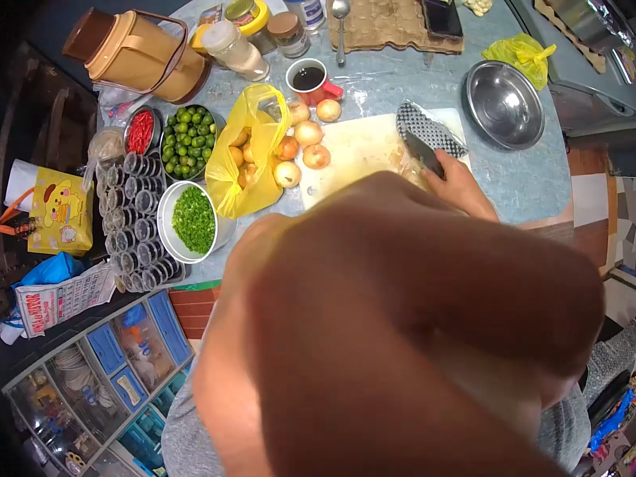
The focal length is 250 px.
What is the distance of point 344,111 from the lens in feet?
1.469

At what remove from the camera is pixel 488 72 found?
34.6 cm

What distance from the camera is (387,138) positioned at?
430mm

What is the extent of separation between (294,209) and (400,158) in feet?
0.778

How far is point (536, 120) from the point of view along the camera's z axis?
33.2cm

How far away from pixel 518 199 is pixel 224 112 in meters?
0.709

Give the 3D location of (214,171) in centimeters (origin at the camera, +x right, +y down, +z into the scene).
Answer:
(-14.4, -9.3, 30.9)

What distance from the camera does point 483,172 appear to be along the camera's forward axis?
1.359 ft

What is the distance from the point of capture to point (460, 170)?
1.019 ft

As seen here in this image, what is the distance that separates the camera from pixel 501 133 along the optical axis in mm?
382

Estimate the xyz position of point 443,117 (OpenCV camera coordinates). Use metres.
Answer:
(0.243, -0.244, 0.395)

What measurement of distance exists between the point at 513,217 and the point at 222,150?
1.967 feet

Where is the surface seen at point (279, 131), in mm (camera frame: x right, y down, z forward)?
(-62, -167, 353)

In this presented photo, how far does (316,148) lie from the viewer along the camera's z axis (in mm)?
418

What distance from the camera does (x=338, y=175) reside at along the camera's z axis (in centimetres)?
45.5

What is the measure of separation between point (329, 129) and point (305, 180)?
113 mm
